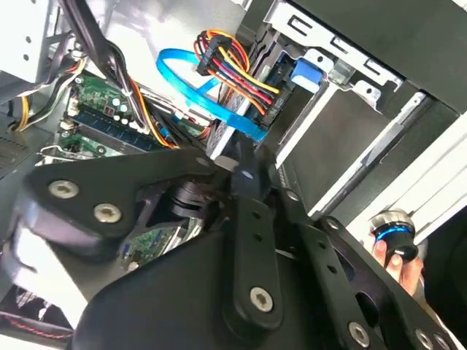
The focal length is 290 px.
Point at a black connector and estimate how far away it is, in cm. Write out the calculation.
Pixel: (217, 41)
Edges: (204, 75), (223, 36)
Span in pixels = sqrt((223 - 204)^2 + (75 - 36)^2) = 43 px
True span: about 2.4 cm
Depth = focal length * true span / span in pixels = 290 * 2.4 / 43 = 16.2 cm
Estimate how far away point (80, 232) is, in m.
0.062
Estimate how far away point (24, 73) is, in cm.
16.0
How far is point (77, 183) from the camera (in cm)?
7.2
